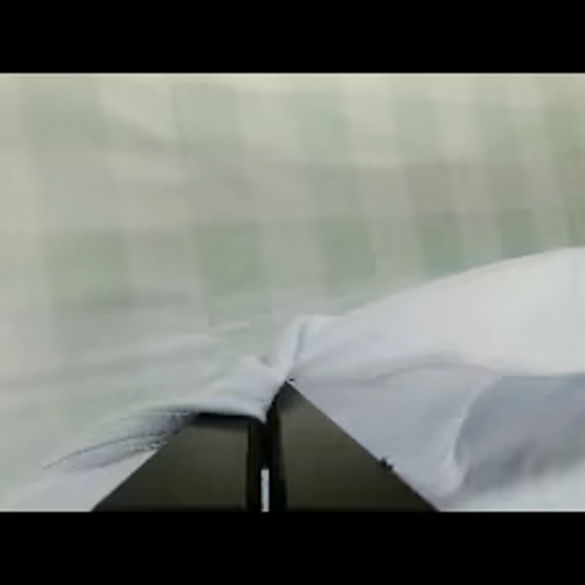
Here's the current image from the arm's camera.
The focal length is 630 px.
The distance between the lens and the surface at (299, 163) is 14.3 inches.
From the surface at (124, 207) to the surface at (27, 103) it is 2.5 inches.
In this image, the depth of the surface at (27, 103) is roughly 11.5 inches.
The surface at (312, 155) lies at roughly 14.5 inches from the camera.
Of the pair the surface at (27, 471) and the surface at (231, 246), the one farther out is the surface at (231, 246).
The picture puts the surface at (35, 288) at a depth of 11.3 inches.
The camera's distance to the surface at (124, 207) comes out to 12.3 inches.
